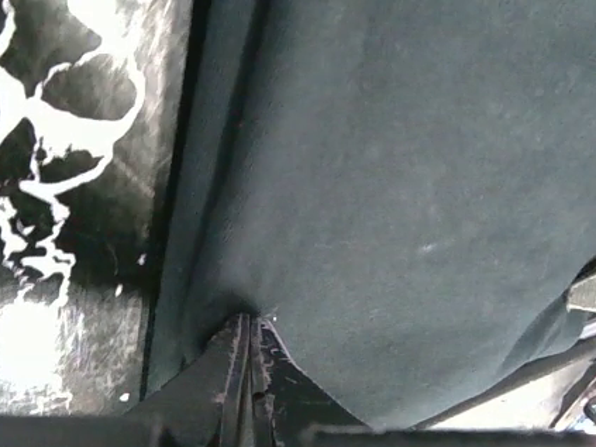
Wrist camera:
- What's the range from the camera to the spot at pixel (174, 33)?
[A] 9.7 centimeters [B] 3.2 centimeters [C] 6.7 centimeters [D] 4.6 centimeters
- [A] 9.7 centimeters
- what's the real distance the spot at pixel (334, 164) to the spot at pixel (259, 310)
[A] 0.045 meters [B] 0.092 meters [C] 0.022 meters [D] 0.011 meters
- [A] 0.045 meters
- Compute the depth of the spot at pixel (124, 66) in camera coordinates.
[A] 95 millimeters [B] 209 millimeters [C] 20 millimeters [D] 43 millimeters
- [A] 95 millimeters
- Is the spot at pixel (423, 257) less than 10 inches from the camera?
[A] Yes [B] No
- [A] Yes
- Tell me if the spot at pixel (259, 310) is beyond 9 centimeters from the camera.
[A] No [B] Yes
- [B] Yes
